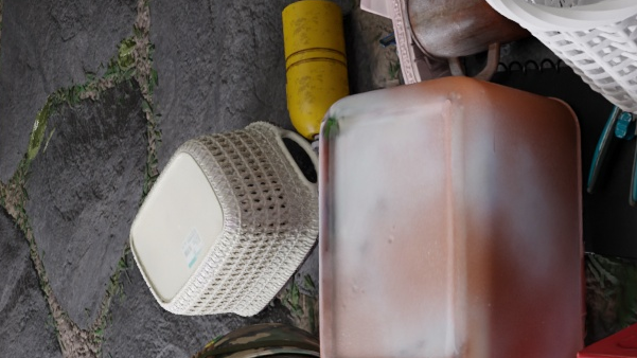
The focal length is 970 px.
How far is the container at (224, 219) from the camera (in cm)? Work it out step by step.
Opposite edges: (250, 123), (250, 316)
Real size ≈ 23.2 cm
Size in the image = 316 - 123 = 193 px
Distance = focal length × real size / size in the image = 970 × 23.2 / 193 = 116.6 cm
